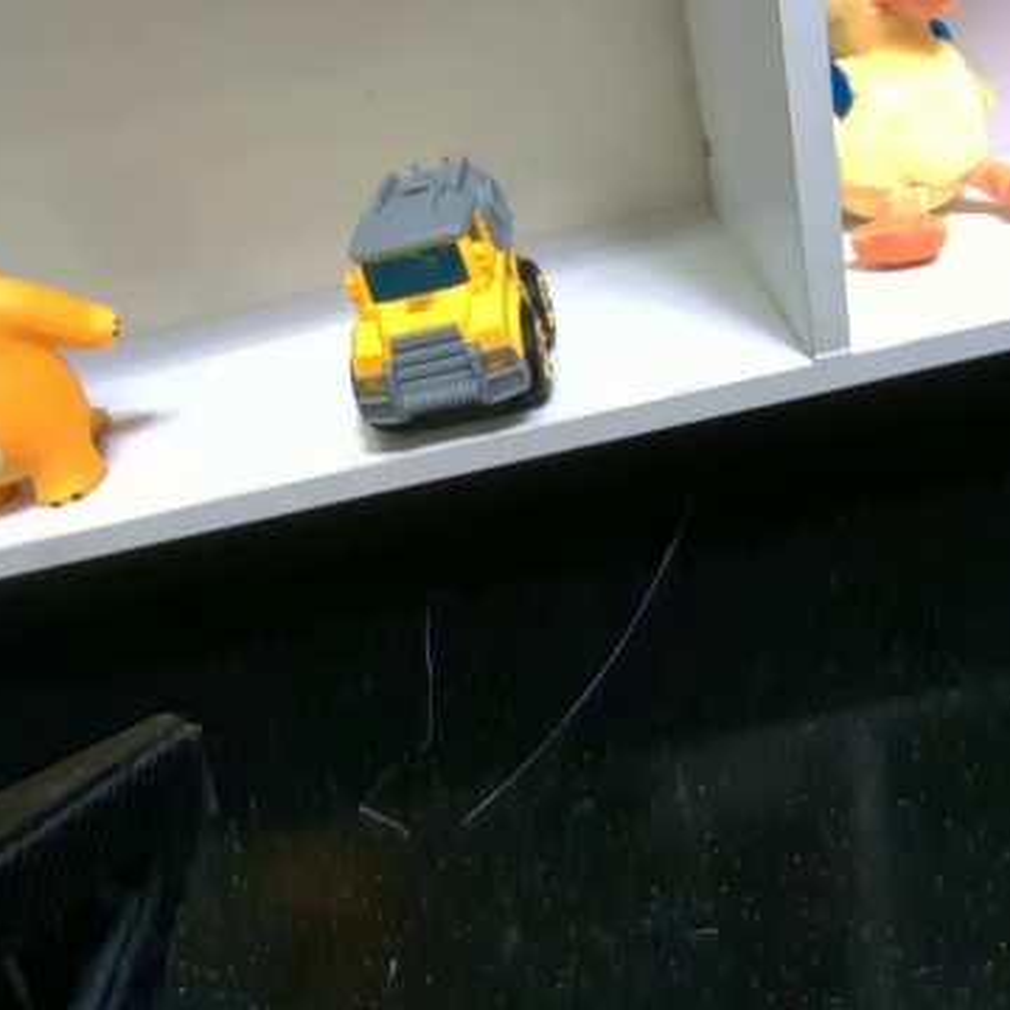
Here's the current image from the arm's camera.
1. To bring the yellow duck into the middle of the view after focusing on the yellow toy truck, should I tell the operator to pan left or right?
right
2. Would a coin placed midway between the yellow toy truck and the yellow duck be on the left of the yellow duck in the photo?
yes
